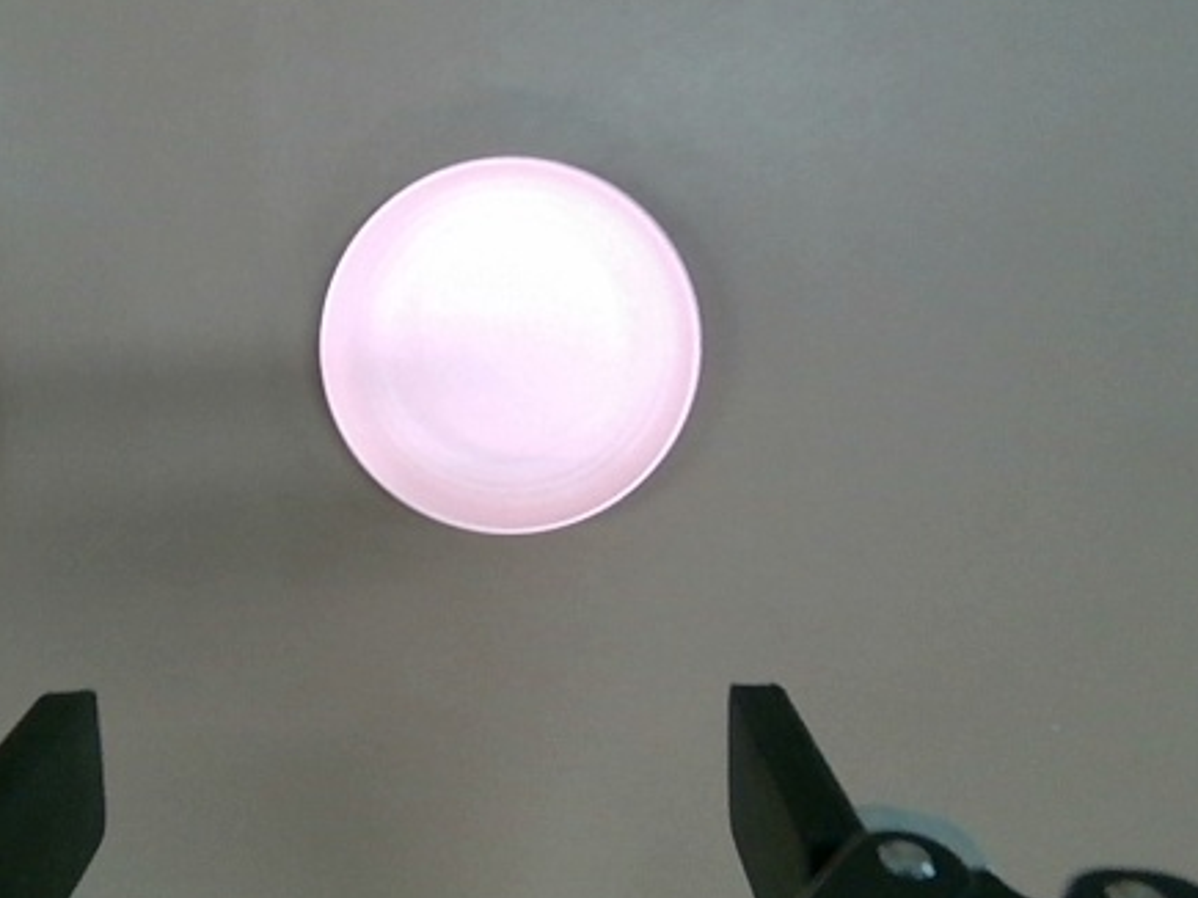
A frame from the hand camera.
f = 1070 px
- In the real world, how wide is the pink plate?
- ~19.7 cm
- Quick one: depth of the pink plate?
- ~57.0 cm
